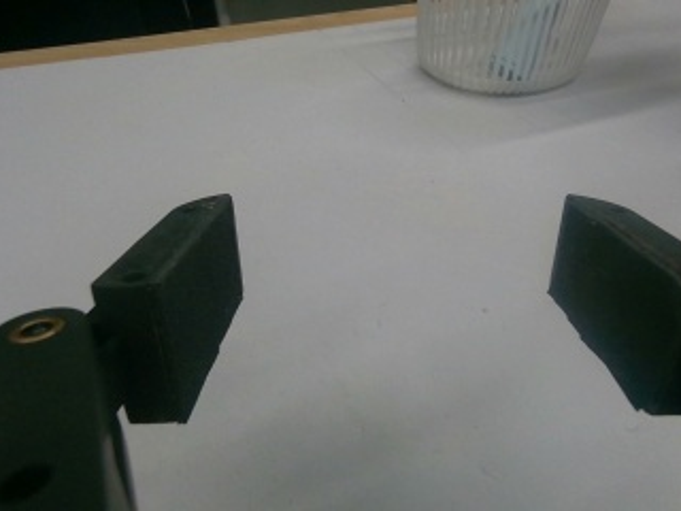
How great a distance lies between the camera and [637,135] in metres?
0.278

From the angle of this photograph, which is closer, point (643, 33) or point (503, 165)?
point (503, 165)

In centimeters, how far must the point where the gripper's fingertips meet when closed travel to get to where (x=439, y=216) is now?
12.1

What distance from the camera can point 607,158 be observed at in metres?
0.258

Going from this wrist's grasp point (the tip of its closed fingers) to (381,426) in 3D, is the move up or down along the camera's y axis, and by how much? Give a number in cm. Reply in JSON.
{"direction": "down", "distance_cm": 5.9}

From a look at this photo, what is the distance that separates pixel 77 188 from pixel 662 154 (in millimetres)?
326

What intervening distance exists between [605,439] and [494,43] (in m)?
0.243

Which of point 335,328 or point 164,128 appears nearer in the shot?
point 335,328

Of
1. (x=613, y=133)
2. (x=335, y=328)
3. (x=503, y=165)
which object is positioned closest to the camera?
(x=335, y=328)

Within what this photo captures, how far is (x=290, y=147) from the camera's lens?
0.877ft

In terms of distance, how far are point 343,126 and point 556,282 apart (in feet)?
0.662

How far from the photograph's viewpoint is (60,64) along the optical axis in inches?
13.91

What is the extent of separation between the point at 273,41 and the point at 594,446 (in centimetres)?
37.5

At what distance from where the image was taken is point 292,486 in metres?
0.135

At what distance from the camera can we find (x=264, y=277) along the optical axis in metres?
0.194

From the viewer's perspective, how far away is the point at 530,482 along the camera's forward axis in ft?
0.435

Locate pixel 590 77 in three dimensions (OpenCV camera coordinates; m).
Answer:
(0.192, -0.137, 0.340)

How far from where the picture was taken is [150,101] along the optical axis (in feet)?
1.019

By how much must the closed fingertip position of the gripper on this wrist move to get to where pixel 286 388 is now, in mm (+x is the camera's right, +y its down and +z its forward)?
(-31, 49, 51)

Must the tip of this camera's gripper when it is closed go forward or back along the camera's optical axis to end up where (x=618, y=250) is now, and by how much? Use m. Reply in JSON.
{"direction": "back", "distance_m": 0.021}

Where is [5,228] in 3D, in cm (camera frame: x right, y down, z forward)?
(-15.0, -1.2, 21.8)

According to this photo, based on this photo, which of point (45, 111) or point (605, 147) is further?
point (45, 111)

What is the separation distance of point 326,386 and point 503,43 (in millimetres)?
244

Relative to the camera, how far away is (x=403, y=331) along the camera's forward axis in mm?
173

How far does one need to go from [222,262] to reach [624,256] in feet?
0.266

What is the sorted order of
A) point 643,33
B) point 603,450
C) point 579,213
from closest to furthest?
1. point 579,213
2. point 603,450
3. point 643,33

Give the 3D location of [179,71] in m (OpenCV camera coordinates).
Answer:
(-0.116, -0.134, 0.345)
